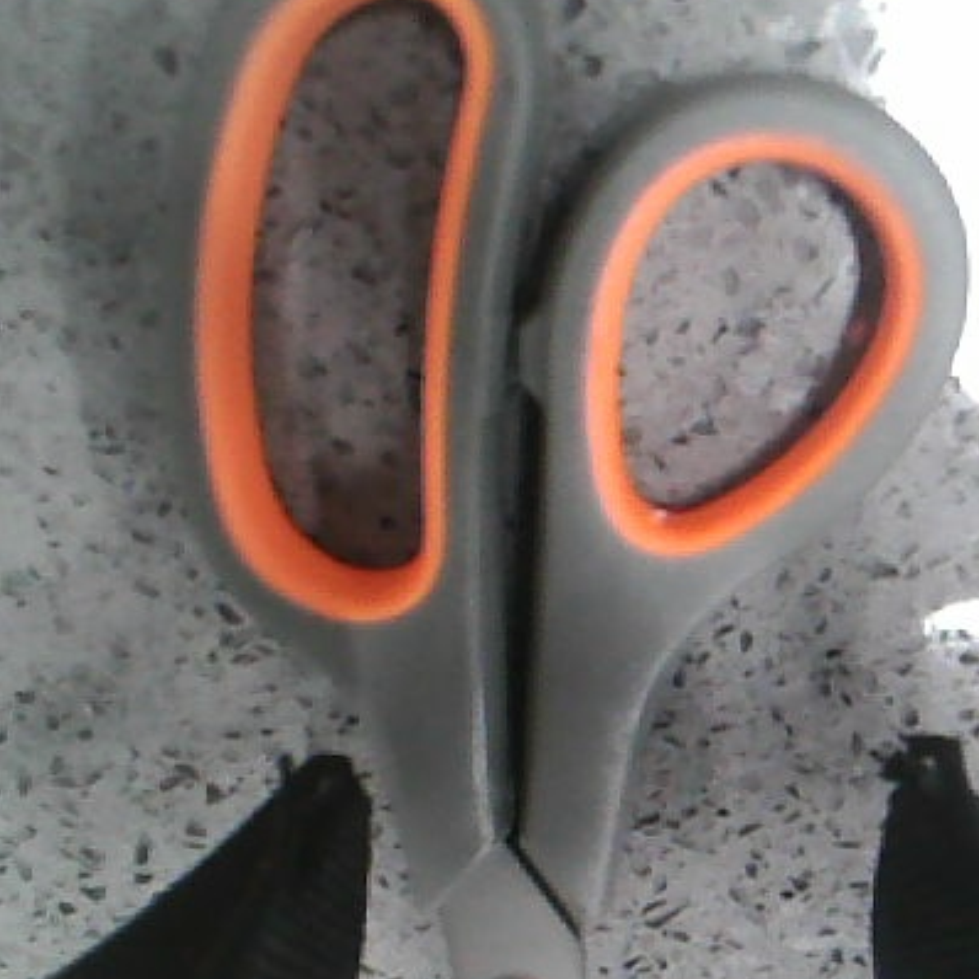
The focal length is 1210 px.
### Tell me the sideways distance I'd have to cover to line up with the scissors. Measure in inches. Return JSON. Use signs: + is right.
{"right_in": -0.5}

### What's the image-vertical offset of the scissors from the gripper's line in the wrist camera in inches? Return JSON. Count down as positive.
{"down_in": -0.3}

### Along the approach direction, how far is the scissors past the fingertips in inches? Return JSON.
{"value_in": 0.8}

